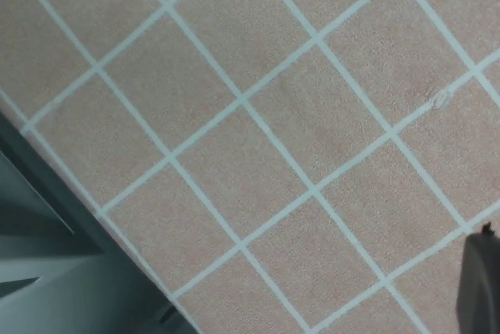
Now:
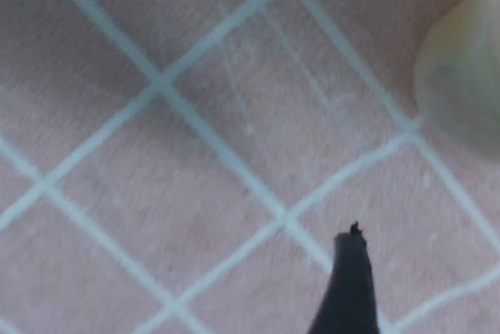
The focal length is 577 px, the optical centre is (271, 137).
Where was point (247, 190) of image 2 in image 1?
out of view
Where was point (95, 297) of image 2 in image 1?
out of view
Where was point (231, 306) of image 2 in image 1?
out of view
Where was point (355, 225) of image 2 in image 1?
out of view
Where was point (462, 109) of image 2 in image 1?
out of view
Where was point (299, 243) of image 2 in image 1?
out of view
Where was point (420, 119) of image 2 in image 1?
out of view
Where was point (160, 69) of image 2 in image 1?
out of view
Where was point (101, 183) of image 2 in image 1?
out of view
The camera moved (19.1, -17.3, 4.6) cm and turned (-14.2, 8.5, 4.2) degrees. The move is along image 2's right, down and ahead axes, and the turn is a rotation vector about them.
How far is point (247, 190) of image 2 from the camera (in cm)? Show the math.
Same point in image 1: out of view, so can't triangulate
Depth ≈ 15.3 cm
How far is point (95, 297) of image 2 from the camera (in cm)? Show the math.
Same point in image 1: out of view, so can't triangulate
Depth ≈ 16.2 cm
